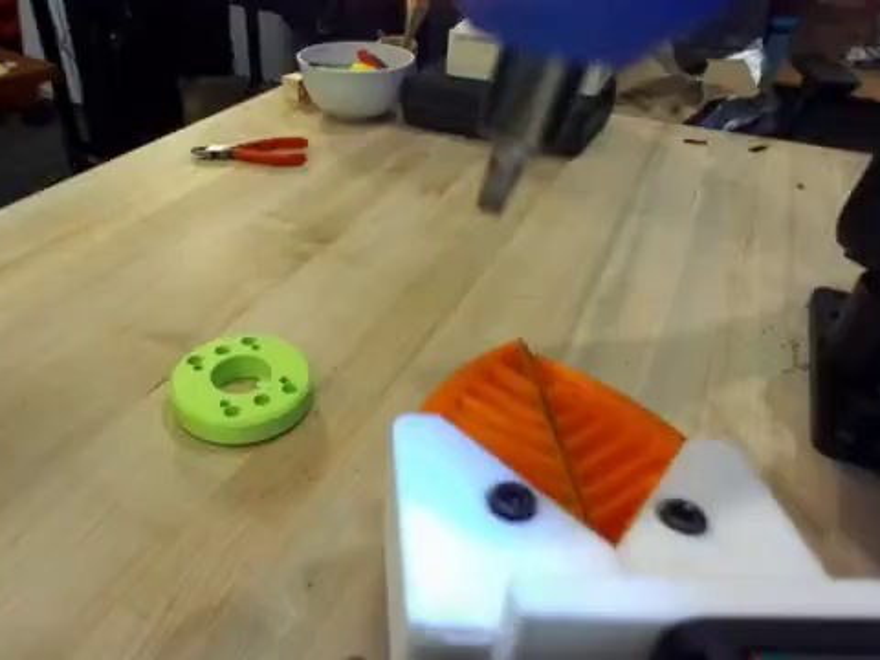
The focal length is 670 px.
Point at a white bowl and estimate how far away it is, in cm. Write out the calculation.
Pixel: (352, 83)
Endpoints: (303, 80), (402, 80)
Apparent span = 402 − 303 = 99 px
Physical span ≈ 12.4 cm
Depth = focal length × physical span / apparent span = 670 × 12.4 / 99 = 83.9 cm
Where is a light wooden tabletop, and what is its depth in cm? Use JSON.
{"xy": [385, 239], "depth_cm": 61.2}
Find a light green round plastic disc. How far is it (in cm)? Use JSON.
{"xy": [241, 387], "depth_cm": 43.3}
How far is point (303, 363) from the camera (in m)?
0.43
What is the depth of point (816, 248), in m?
0.60
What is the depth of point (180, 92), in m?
2.54
